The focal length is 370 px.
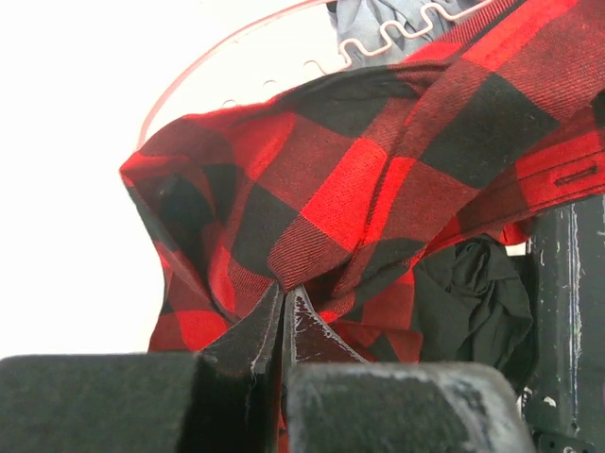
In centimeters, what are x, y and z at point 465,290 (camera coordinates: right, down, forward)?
(15.3, 5.9, 35.4)

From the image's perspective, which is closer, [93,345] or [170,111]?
[93,345]

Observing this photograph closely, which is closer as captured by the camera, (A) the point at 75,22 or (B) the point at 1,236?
(B) the point at 1,236

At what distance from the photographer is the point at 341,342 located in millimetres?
87

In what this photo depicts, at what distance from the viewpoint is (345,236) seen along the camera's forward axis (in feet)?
0.478

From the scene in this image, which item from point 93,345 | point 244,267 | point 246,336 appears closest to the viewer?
point 246,336

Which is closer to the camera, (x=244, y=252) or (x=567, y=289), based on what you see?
(x=244, y=252)

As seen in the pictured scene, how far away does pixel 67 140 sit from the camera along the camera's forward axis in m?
0.361

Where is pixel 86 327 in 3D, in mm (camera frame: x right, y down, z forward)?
(-193, 85, 318)

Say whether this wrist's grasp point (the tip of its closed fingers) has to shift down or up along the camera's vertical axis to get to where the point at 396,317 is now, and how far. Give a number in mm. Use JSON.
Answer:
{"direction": "down", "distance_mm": 47}

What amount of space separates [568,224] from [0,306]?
0.624 meters

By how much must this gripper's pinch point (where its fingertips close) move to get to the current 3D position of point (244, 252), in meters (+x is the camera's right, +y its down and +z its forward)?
(-0.020, -0.015, 0.019)

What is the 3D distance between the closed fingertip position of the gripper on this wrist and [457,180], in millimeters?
84

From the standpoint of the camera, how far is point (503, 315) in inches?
14.02

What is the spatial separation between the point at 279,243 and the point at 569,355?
43.0 cm

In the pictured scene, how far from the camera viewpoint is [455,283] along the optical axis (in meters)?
0.355

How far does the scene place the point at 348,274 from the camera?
150 mm

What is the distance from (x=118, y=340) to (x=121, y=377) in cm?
33.5

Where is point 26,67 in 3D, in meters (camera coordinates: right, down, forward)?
(-0.288, -0.167, 0.373)

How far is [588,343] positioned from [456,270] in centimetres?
21.2

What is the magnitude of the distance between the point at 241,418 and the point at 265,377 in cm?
1.5

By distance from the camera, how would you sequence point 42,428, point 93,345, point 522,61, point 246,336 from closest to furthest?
point 42,428 → point 246,336 → point 522,61 → point 93,345

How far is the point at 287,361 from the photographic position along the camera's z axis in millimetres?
76

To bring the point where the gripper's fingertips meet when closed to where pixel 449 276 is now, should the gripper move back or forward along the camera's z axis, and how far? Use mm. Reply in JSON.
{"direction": "forward", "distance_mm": 181}

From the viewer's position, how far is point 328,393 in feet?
0.105

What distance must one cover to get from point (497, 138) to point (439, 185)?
2.8 centimetres

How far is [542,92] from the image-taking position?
0.130 metres
